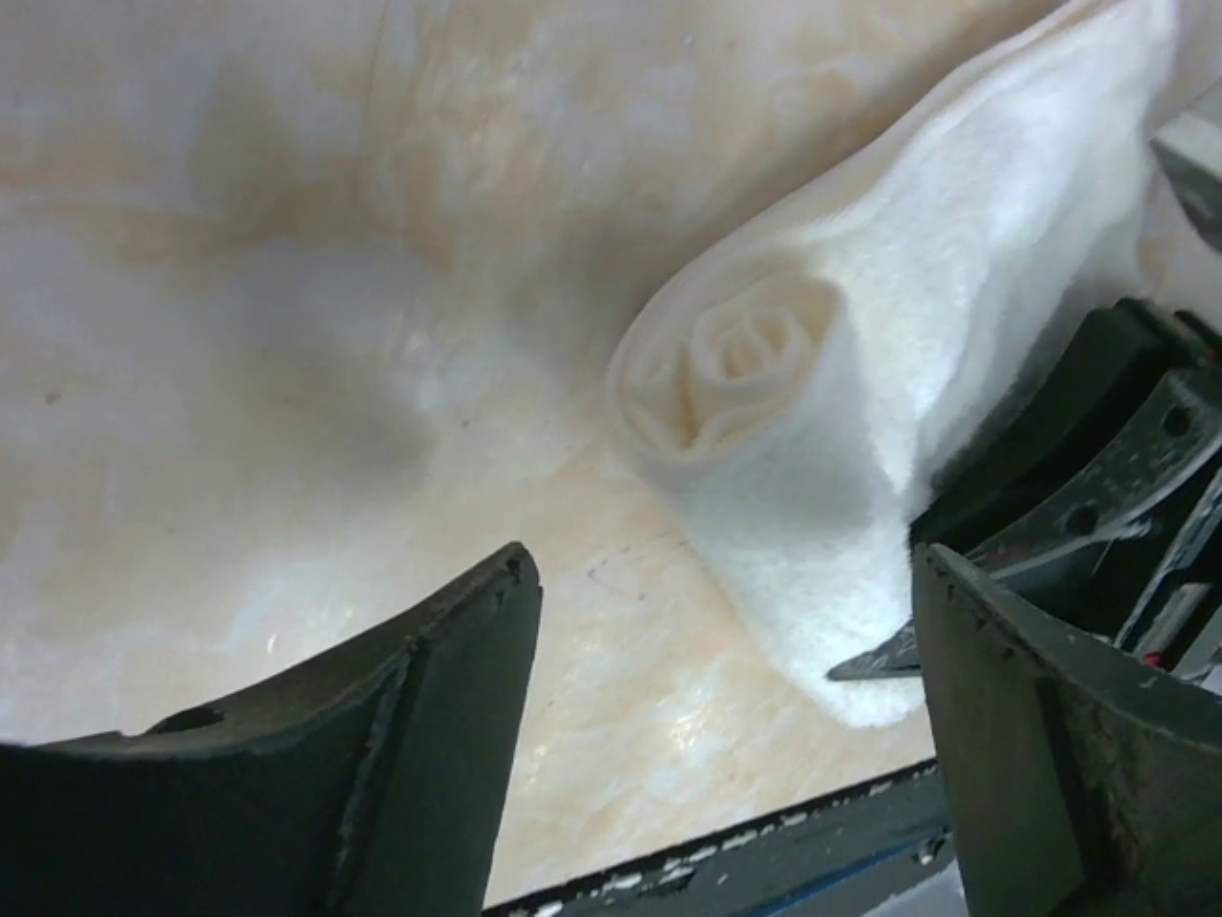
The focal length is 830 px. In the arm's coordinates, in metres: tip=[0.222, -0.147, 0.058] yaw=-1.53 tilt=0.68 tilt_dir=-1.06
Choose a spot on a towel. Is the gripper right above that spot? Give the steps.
Towel: pixel (820, 362)
Spot straight below the gripper: (593, 447)
Gap right in the picture ≈ 0.040 m
Gap up in the picture ≈ 0.020 m
Picture right, in the arm's axes = (cos(yaw), sin(yaw)) = (cos(-1.53), sin(-1.53)) = (0.041, -0.999)
Picture up, in the arm's axes = (-sin(yaw), cos(yaw)) = (0.999, 0.041)
Move = gap right × picture right + gap up × picture up = 0.040 × (0.041, -0.999) + 0.020 × (0.999, 0.041) = (0.022, -0.039) m
New position = tip + move = (0.222, -0.147) + (0.022, -0.039) = (0.244, -0.186) m
Distance to move = √(0.022² + (-0.039)²) = 0.045 m
Lined up (within 0.02 m)? 0.045 ≥ 0.02, so no
